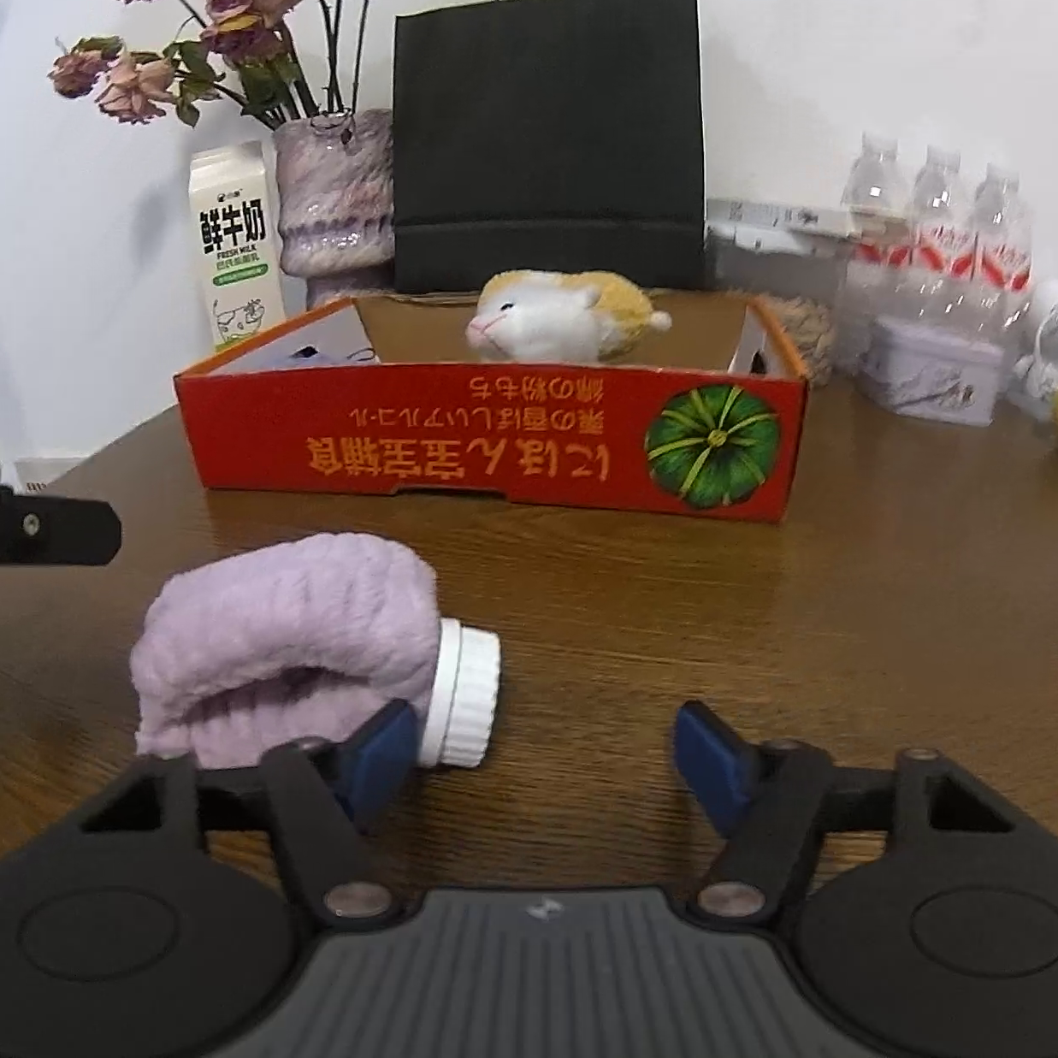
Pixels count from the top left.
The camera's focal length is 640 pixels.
Operator: Tapping the red cardboard box at <695, 426> on its right edge sends it which way, away from the centre or toward the centre of the image?
Robot: toward the centre
Operator: Does the red cardboard box at <695, 426> appear somewhere other than left of the photo's centre?
Robot: yes
